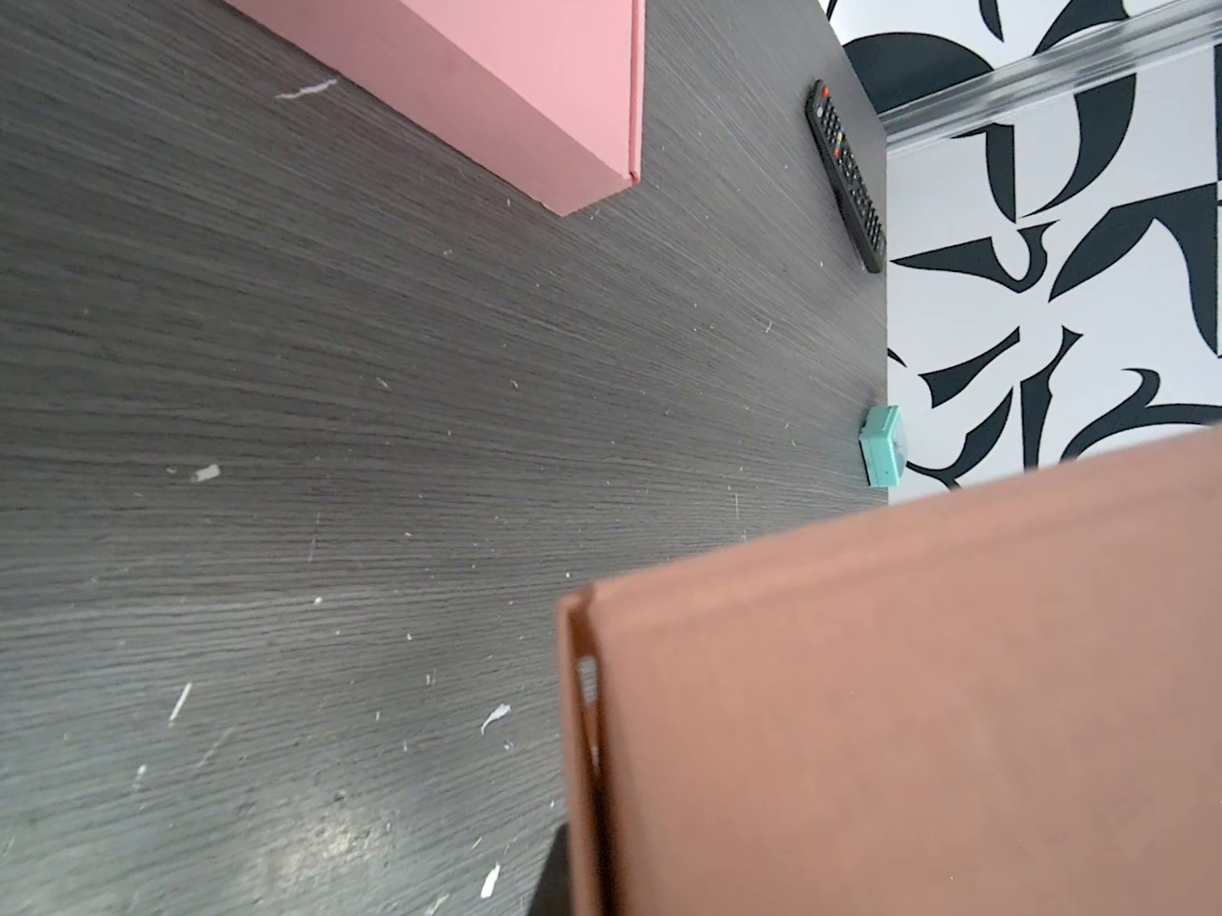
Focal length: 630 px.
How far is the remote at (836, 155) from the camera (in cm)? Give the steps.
Real size ≈ 17.4 cm
Endpoints: (810, 88), (881, 271)
Size in pixels = √((881 − 810)² + (271 − 88)²) = 196 px
Distance = focal length × real size / size in pixels = 630 × 17.4 / 196 = 55.9 cm
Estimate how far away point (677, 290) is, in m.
0.366
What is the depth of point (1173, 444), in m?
0.064
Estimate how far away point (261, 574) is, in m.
0.182
